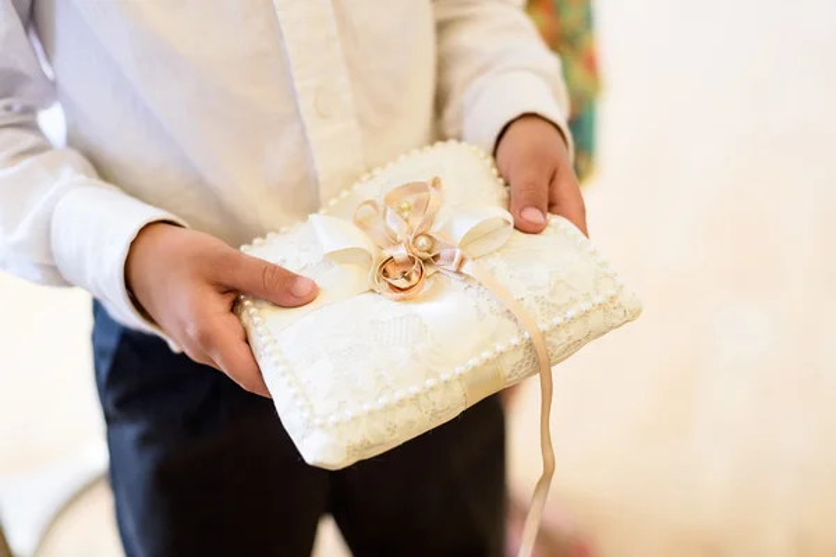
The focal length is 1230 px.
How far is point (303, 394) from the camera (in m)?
0.537
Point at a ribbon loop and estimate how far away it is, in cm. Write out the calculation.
Location: (411, 237)
Edge pixels: (322, 245), (512, 229)
Apparent size = √((512 − 322)² + (245 − 229)²) = 191 px
Real size ≈ 9.0 cm
Depth = focal length × real size ÷ apparent size = 1230 × 9.0 ÷ 191 = 58.0 cm
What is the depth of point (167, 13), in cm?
58.8
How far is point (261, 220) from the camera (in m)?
0.642
